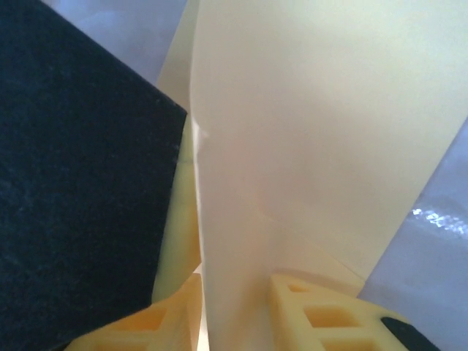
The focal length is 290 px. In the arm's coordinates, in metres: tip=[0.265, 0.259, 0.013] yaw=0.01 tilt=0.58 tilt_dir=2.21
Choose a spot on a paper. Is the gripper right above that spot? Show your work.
Paper: pixel (329, 106)
Where the gripper would land: (240, 283)
Offset right in the picture: about 0.029 m
Offset up in the picture: about 0.057 m
Picture right, in the arm's axes = (cos(yaw), sin(yaw)) = (cos(0.01), sin(0.01)) = (1.000, 0.010)
Picture up, in the arm's axes = (-sin(yaw), cos(yaw)) = (-0.010, 1.000)
Move = offset right * picture right + offset up * picture up = 0.029 * (1.000, 0.010) + 0.057 * (-0.010, 1.000) = (0.028, 0.057) m
Goal = tip + move = (0.265, 0.259) + (0.028, 0.057) = (0.293, 0.316) m
Distance to move = sqrt(0.028^2 + 0.057^2) = 0.064 m
Lined up (within 0.02 m)? 0.064 >= 0.02, so no
